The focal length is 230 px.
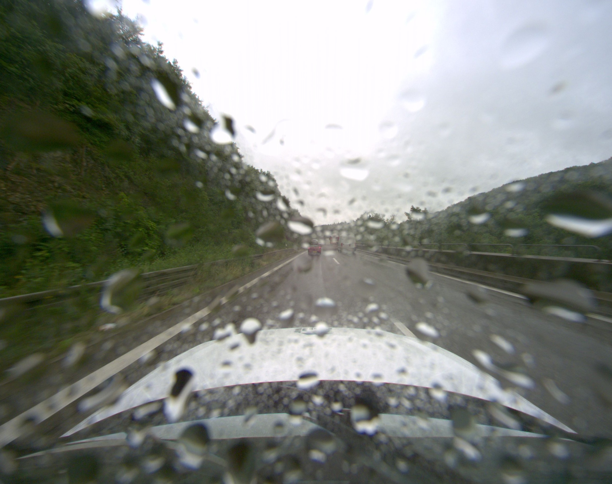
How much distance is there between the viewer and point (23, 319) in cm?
307

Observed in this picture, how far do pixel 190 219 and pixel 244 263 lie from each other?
23.1 ft

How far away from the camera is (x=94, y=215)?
29.4 feet

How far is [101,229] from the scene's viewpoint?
8.94 meters

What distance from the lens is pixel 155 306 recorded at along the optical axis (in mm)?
4803

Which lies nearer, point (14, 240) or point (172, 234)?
point (14, 240)

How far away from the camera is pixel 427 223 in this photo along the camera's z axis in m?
35.1

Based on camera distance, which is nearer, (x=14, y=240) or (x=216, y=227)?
(x=14, y=240)

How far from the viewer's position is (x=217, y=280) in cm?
812

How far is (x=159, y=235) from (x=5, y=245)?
567 centimetres

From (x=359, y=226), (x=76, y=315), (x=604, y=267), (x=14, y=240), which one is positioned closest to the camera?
(x=76, y=315)

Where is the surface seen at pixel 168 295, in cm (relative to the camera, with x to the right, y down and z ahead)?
(-367, 140, 591)

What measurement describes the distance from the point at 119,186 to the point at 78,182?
7.70 feet

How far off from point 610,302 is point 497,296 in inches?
74.5

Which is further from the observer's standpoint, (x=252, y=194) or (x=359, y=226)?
(x=359, y=226)

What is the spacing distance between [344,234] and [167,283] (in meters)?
25.2

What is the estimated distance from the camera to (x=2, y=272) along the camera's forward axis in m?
6.17

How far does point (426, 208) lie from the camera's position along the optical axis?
116ft

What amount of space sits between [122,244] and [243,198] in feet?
95.9

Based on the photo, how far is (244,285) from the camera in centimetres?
847

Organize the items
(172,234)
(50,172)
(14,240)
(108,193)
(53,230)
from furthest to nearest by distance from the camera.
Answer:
(172,234), (108,193), (50,172), (53,230), (14,240)

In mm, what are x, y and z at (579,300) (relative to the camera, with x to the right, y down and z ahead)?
(6497, 1429, 5536)

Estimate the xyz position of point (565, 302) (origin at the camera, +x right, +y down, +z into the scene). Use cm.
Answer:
(606, 146, 543)
